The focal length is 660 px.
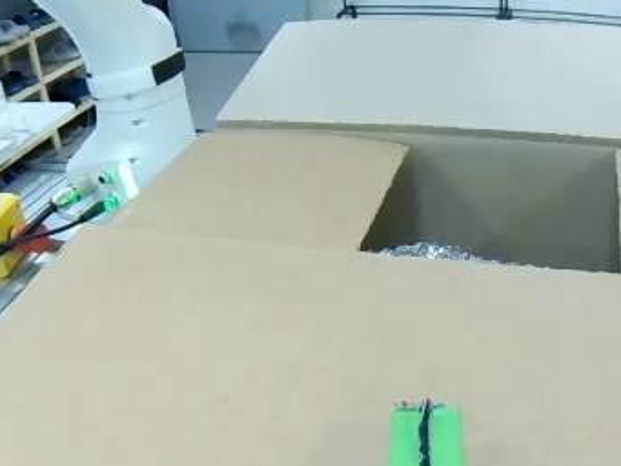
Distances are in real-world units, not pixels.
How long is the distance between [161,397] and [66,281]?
8.7 centimetres

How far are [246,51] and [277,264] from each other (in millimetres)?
4066

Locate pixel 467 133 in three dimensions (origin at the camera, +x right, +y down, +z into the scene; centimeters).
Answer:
(8.2, -5.3, 33.8)

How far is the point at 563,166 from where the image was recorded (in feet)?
1.074

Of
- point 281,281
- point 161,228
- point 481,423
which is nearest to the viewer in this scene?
point 481,423

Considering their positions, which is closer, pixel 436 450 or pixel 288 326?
pixel 436 450

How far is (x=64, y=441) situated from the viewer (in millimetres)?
184

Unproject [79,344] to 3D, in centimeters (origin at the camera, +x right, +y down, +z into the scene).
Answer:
(-8.2, 3.8, 22.1)

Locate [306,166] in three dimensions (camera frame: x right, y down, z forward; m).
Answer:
(-0.002, -0.033, 0.328)

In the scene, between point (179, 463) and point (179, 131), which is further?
point (179, 131)

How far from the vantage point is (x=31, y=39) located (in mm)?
2898

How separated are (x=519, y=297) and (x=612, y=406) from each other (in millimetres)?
54

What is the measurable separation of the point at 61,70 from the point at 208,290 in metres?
3.277

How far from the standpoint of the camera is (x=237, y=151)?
0.354m

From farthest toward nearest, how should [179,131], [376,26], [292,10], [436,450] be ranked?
1. [292,10]
2. [179,131]
3. [376,26]
4. [436,450]

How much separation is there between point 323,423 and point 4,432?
10.3 centimetres

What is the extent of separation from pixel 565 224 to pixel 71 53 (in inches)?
134.90

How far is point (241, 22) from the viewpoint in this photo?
4013mm

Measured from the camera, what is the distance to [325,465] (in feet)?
0.545

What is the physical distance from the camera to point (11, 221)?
753 mm

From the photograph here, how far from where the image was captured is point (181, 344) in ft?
0.705

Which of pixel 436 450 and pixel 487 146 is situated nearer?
pixel 436 450

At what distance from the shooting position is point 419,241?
1.251ft
